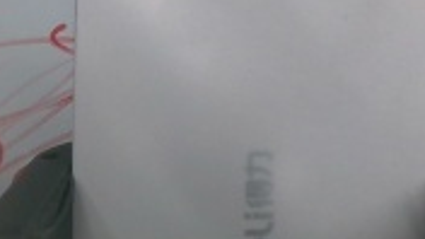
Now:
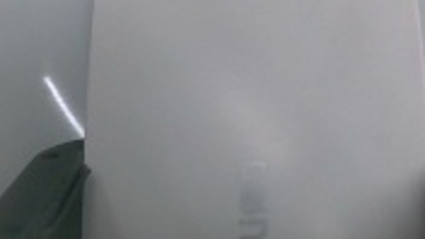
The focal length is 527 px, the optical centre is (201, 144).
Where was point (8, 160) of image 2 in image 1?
out of view
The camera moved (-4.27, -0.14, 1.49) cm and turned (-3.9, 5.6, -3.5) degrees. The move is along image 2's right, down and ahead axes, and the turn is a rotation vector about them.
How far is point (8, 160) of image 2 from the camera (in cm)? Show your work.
Same point in image 1: out of view, so can't triangulate
Depth ≈ 12.3 cm
